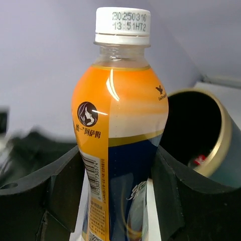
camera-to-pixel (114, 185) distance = 11cm.
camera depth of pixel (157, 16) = 64cm.
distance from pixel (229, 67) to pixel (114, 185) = 69cm.
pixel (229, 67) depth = 66cm.
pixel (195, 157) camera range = 52cm.
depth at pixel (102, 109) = 10cm.
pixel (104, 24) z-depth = 10cm.
